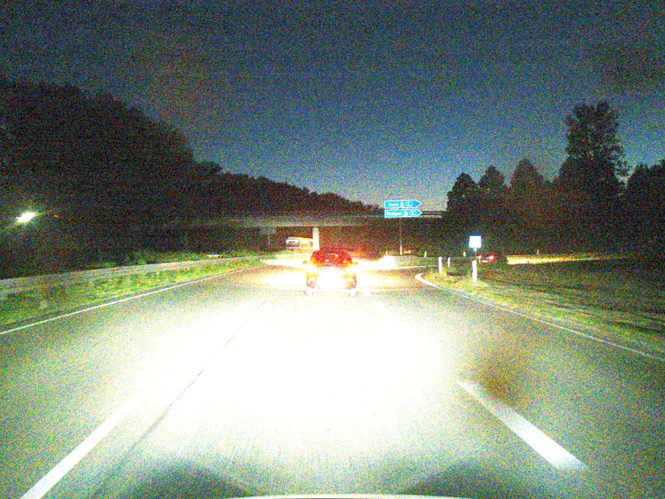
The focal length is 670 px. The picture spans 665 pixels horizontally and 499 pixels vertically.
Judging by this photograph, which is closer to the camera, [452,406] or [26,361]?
[452,406]

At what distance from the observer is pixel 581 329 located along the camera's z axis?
13541mm

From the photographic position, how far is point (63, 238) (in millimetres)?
62670

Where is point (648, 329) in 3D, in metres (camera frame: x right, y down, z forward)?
(5.92, 1.43, 12.66)

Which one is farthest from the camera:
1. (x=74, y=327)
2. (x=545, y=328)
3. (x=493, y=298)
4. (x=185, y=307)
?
(x=493, y=298)

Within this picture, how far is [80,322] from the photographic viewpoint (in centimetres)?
1307

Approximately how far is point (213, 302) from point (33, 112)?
179 feet

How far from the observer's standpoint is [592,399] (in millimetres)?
7083

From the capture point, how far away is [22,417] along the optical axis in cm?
591

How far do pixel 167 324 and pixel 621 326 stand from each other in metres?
8.75

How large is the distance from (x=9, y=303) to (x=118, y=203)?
182ft

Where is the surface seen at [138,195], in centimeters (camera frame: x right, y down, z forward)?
(-2007, -532, 6916)

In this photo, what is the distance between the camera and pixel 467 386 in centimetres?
772

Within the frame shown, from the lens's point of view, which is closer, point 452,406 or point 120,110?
point 452,406

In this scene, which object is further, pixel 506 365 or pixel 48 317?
pixel 48 317

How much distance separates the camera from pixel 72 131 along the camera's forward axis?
59478 millimetres

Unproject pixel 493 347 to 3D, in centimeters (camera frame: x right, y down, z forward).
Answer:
(264, 152, 1102)

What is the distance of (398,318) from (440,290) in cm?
1179

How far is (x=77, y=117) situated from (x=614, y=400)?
6325cm

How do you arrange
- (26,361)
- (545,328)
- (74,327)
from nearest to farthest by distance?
(26,361) < (74,327) < (545,328)

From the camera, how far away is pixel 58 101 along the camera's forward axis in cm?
6759

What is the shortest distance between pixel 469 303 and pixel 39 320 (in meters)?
11.8

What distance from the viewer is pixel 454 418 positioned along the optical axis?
6236mm
